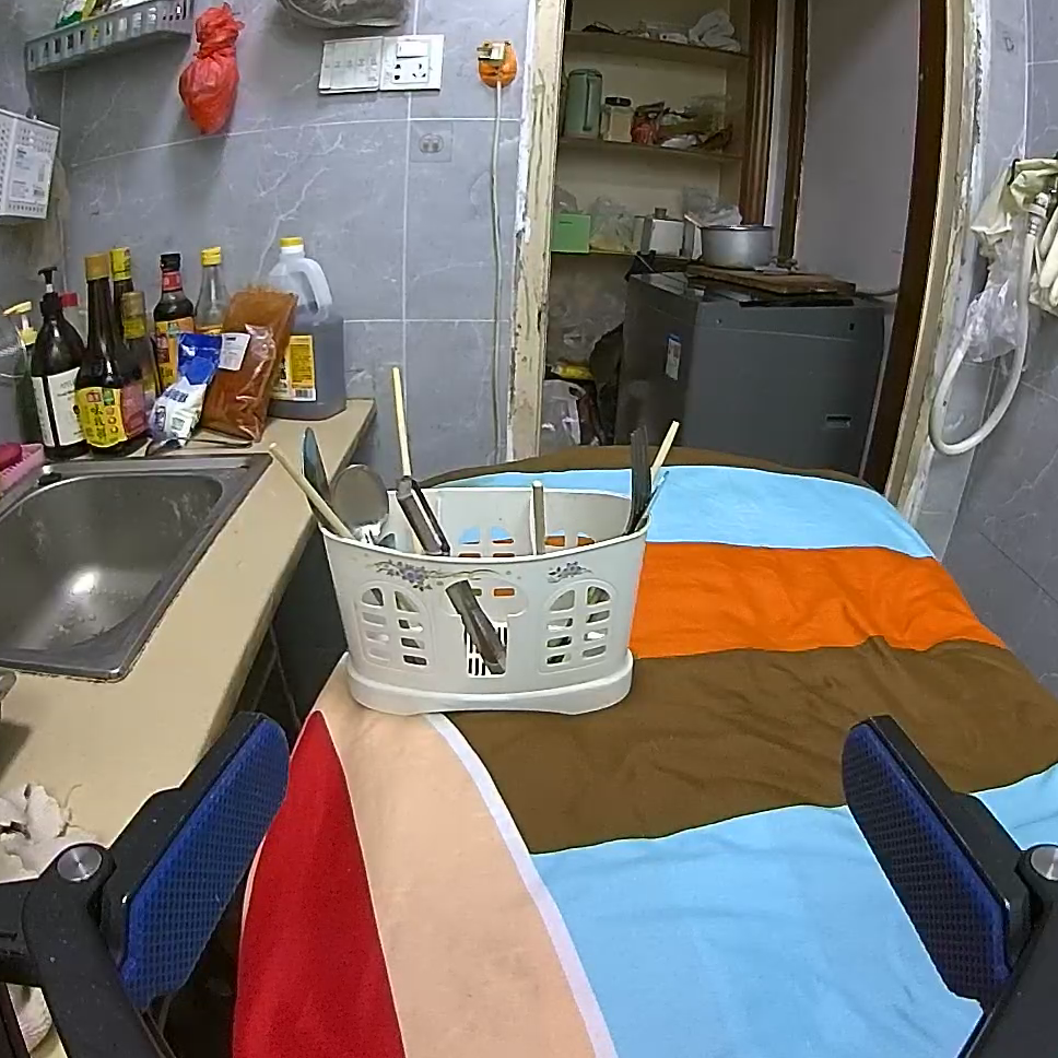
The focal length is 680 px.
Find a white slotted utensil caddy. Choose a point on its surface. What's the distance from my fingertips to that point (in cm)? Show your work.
Where the fingertips would meet: pixel (565, 703), depth ≈ 13.1 cm
White slotted utensil caddy: pixel (562, 607), depth ≈ 37.3 cm
Forward = object depth − fingertip depth = 37.3 − 13.1 = 24.2 cm
Right of the fingertips ≈ -0.2 cm
Down from the fingertips ≈ 0.9 cm
Total distance = √(forward² + right² + down²) = √(24.2² + (-0.2)² + 0.9²) = 24.2 cm
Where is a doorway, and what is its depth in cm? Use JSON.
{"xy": [829, 128], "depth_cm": 156.8}
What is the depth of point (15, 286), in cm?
66.6
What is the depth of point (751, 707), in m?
0.42
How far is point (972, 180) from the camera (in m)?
0.87
